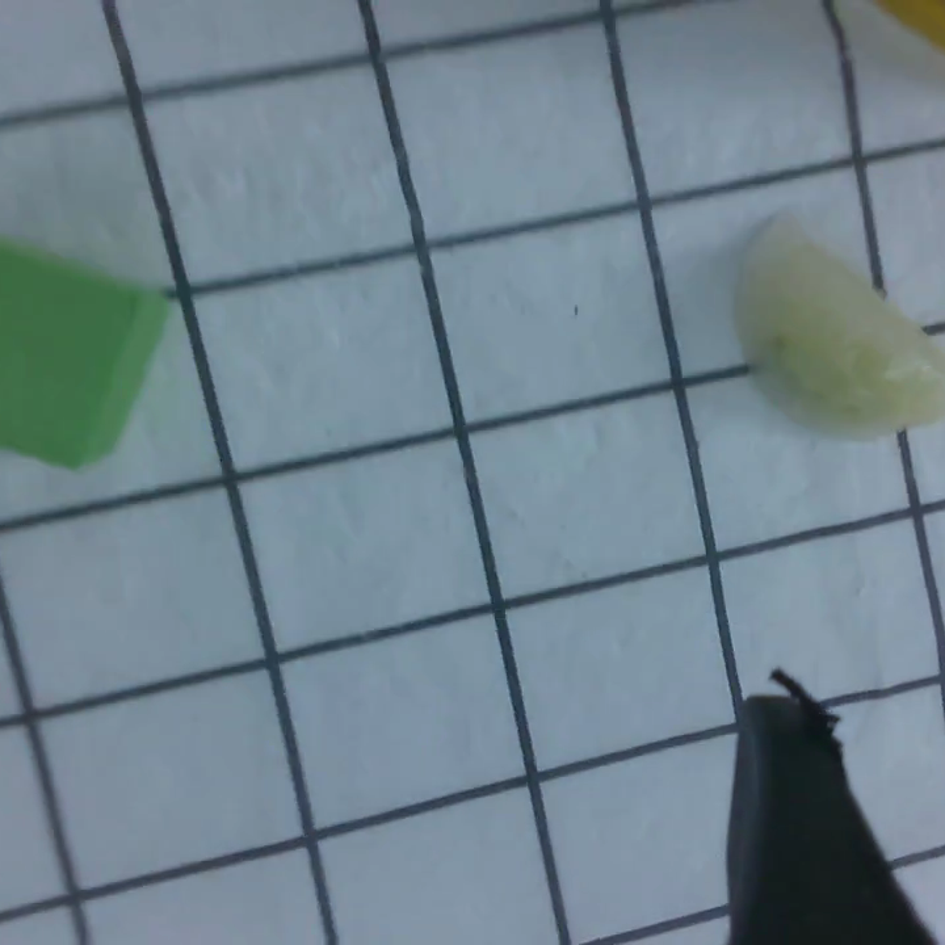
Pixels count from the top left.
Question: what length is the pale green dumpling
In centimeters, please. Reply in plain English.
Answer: Approximately 5.5 centimeters.

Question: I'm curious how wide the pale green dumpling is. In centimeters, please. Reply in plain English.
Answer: It's about 3.3 centimeters across.

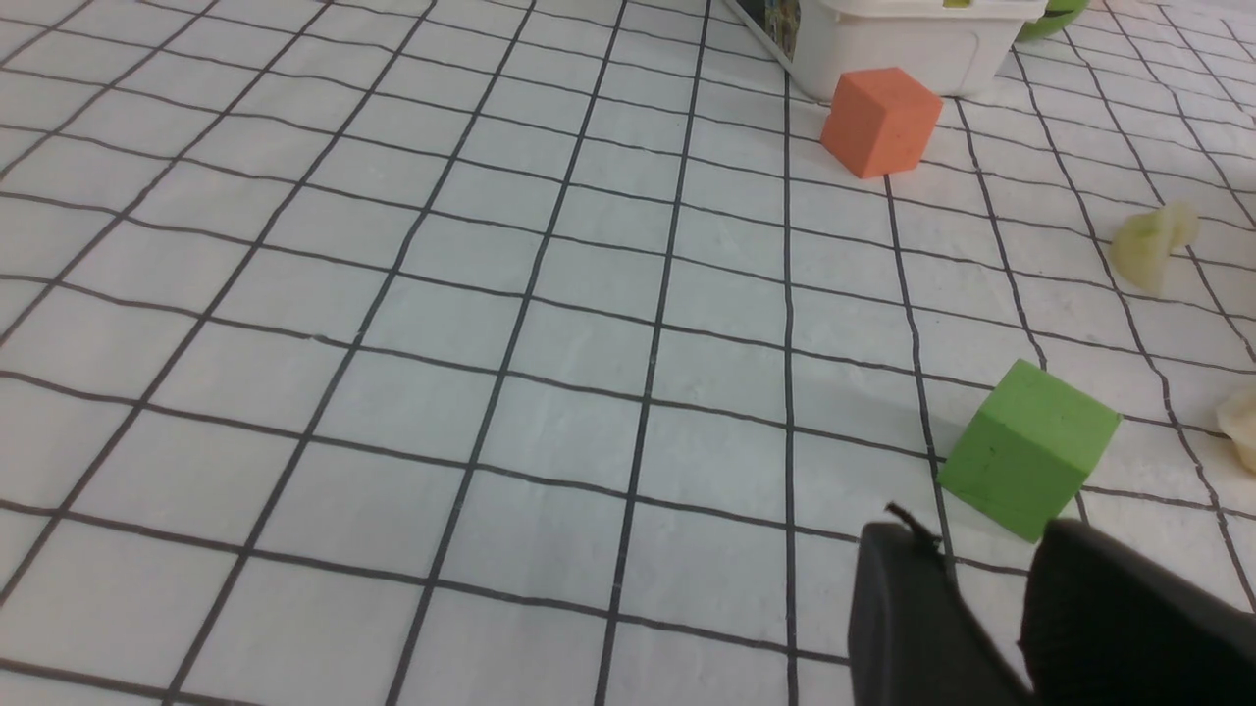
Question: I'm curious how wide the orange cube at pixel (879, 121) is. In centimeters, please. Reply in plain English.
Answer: It's about 4.8 centimeters across.

